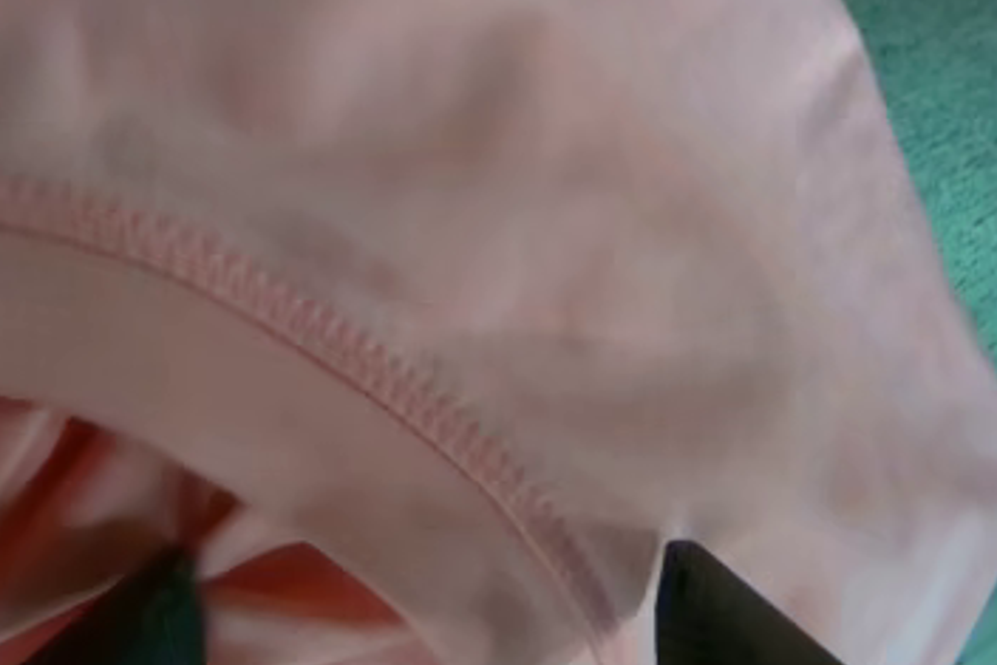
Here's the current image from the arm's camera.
Prompt: How far am I from the pink fabric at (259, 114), measured at the fingertips?
(A) 10.0 centimetres (B) 2.7 centimetres (C) 19.3 centimetres (D) 5.2 centimetres
Response: (D)

